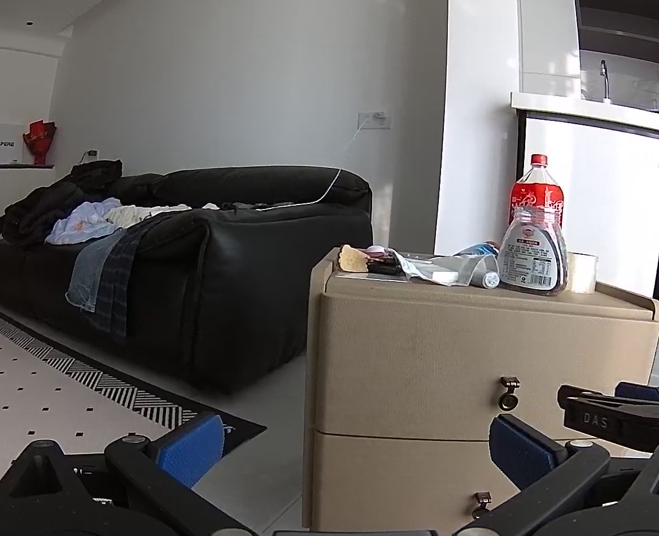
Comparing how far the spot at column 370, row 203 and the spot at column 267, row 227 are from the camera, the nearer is the spot at column 267, row 227.
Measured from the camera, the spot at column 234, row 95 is 2.32 m away.
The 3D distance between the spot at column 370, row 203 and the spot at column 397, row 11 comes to 1.02 m.
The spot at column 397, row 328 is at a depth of 0.42 m.
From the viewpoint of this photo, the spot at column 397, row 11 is 1.84 m away.
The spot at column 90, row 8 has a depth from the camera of 2.97 m.
